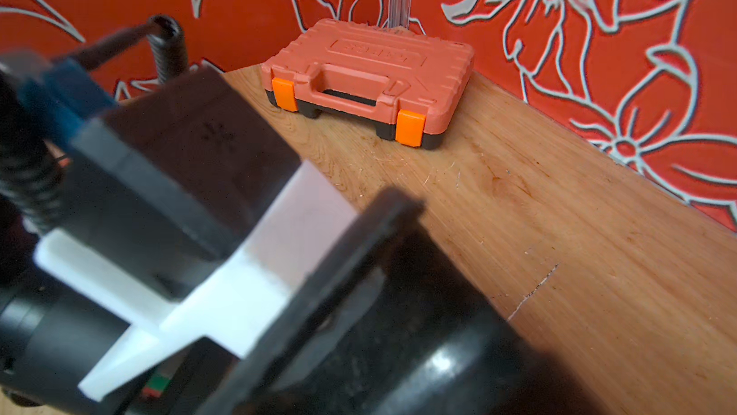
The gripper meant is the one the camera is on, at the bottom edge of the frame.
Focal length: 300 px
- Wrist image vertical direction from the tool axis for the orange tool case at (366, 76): up
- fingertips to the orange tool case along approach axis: 389 millimetres
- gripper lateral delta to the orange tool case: left 5 millimetres
